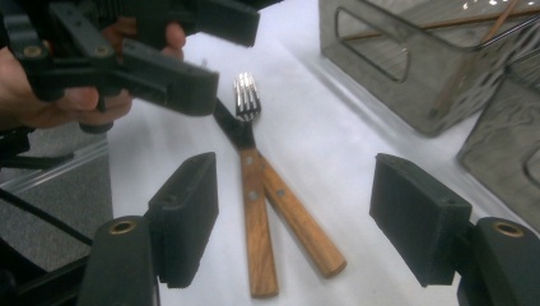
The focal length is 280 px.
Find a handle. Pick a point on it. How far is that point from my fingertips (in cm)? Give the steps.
Where the fingertips would meet: pixel (291, 169), depth ~ 11.2 cm
Handle: pixel (325, 254), depth ~ 16.1 cm
Forward = object depth - fingertip depth = 16.1 - 11.2 = 4.9 cm
Right of the fingertips ~ 2.4 cm
Down from the fingertips ~ 5.3 cm
Distance = sqrt(forward**2 + right**2 + down**2) = sqrt(4.9**2 + 2.4**2 + 5.3**2) = 7.6 cm
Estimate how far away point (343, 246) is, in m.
0.172
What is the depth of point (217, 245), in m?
0.186
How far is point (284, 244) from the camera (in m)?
0.179
